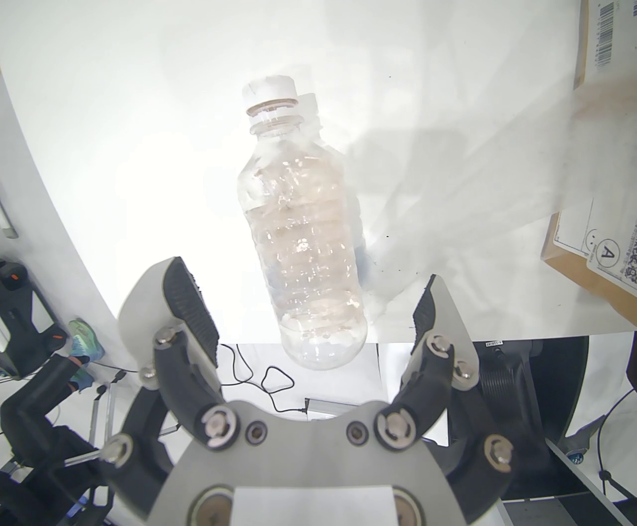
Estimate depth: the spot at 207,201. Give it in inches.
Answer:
7.8 in
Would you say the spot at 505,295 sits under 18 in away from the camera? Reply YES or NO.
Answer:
YES
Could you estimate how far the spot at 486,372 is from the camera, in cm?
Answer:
60.3 cm
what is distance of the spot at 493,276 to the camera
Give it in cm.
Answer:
18.0 cm
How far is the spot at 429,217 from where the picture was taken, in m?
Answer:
0.172 m
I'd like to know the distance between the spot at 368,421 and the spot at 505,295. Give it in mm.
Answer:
186 mm
